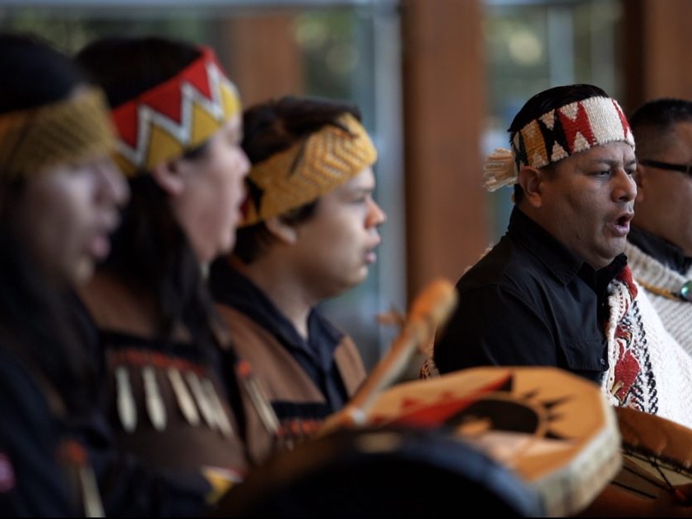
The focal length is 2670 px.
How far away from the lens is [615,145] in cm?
617

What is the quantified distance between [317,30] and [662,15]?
1.57 metres

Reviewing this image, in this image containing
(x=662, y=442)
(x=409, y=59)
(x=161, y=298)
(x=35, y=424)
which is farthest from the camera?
(x=409, y=59)

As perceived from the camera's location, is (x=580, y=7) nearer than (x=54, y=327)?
No

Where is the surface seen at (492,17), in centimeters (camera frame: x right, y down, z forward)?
(72, -118, 1304)

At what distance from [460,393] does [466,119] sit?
7975 mm

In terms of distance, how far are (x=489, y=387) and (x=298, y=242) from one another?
33.2 inches

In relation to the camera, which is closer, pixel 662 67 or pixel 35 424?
pixel 35 424

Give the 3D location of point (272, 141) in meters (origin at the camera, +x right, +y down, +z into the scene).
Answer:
(-0.13, -0.20, 4.56)

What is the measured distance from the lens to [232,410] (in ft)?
13.3

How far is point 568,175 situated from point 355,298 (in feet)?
19.7

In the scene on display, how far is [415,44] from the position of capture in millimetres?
11724

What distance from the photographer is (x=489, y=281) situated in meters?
5.72

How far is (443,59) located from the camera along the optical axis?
11.7 meters

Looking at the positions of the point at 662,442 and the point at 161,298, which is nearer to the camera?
the point at 161,298

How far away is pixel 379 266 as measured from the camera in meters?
12.2

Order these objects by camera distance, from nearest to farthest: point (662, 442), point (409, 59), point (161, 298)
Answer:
point (161, 298)
point (662, 442)
point (409, 59)

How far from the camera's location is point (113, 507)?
3417mm

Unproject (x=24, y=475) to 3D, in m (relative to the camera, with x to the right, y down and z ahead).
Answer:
(-0.37, 0.25, 3.03)

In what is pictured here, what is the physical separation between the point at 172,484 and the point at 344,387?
1247 mm

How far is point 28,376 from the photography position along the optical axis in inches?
121

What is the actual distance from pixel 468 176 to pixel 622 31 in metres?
1.28

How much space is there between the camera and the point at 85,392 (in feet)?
10.7
